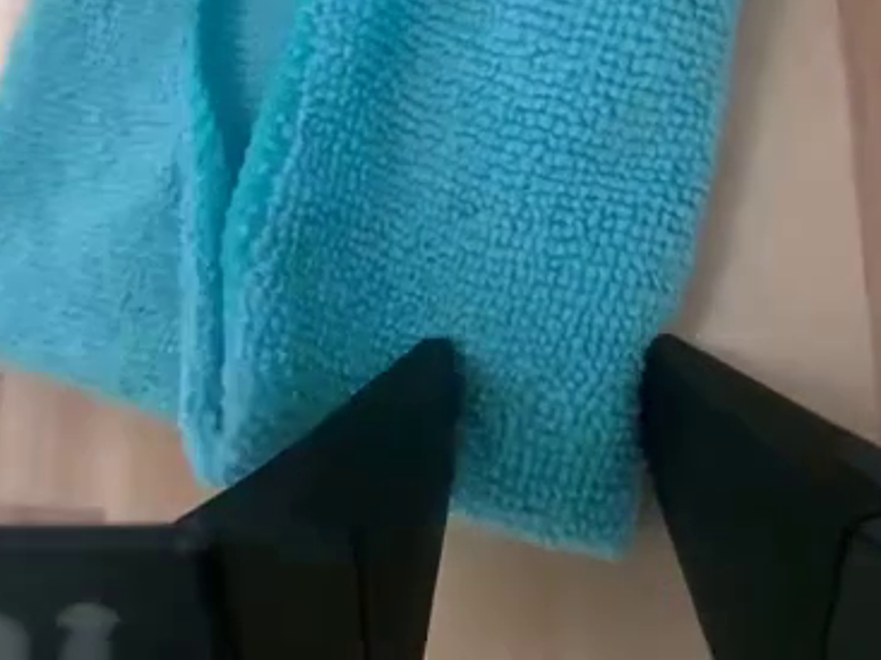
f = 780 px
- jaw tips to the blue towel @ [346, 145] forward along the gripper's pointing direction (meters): 0.011
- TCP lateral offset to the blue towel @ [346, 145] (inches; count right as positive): -1.1
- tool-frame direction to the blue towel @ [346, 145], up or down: up
